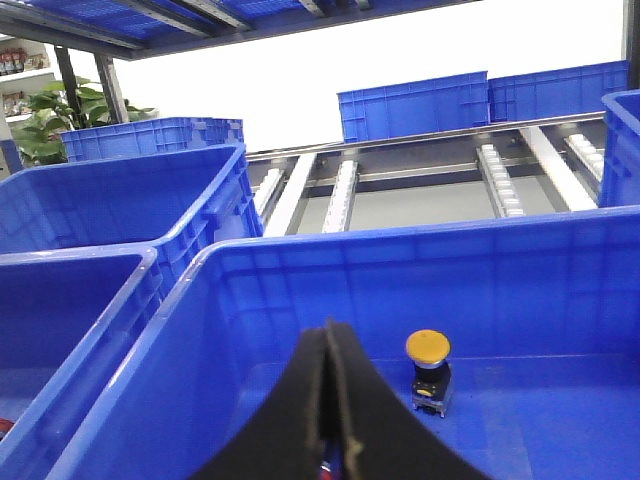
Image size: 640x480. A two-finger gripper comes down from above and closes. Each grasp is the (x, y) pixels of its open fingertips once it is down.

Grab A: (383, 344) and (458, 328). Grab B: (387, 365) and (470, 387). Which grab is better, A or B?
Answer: B

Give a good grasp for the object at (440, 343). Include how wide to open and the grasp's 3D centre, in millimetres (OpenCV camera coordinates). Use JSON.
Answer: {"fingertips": [[397, 368], [464, 367]], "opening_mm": 60, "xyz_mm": [105, 129, 458]}

